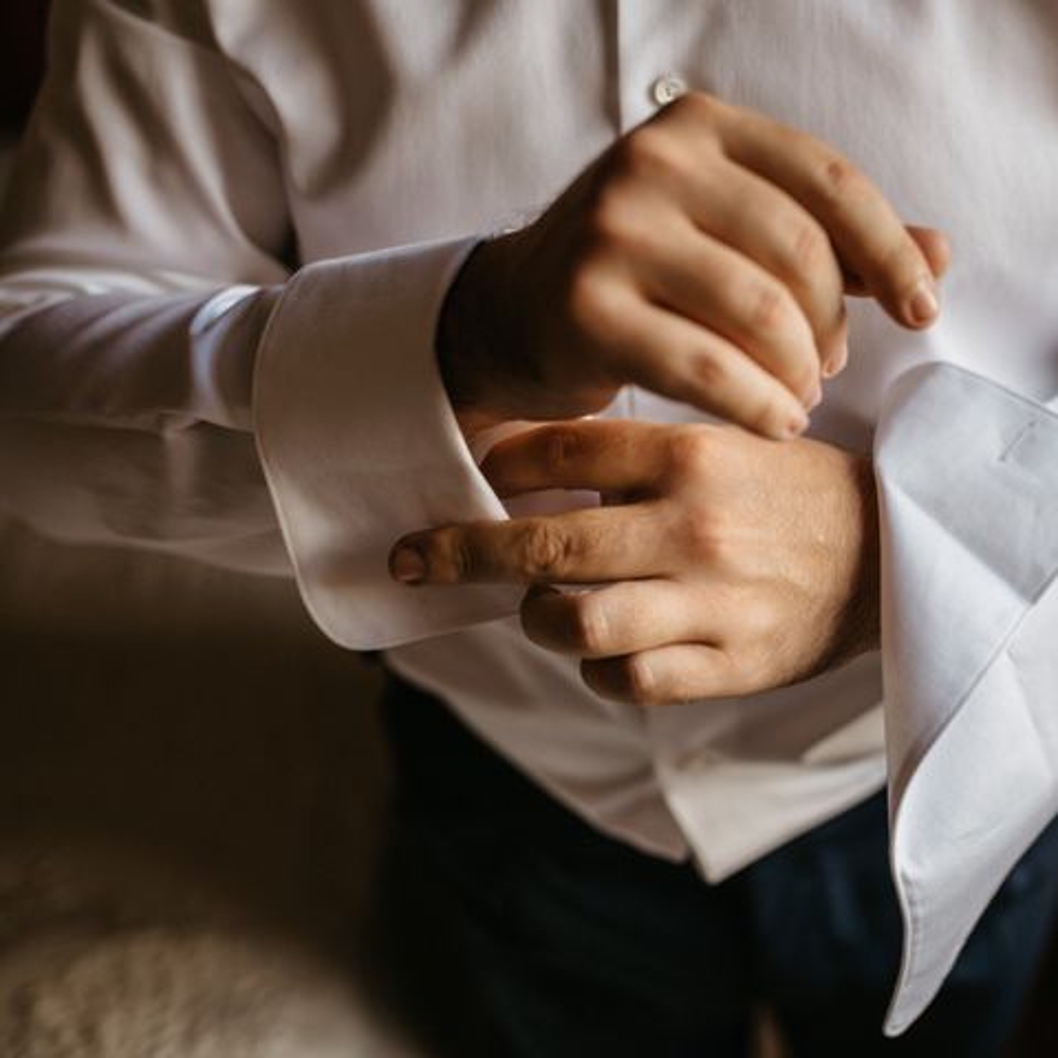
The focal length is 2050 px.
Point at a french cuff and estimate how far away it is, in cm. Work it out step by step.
Location: (1001, 635)
Edges: (895, 1032), (1021, 397)
Span in pixels = √((1021 - 895)² + (1032 - 397)²) = 647 px
Actual span ≈ 21.0 cm
Distance from the camera = focal length · actual span / span in pixels = 2050 · 21.0 / 647 = 66.5 cm
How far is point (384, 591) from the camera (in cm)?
64.8
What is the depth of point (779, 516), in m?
0.634
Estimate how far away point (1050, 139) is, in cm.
72.1
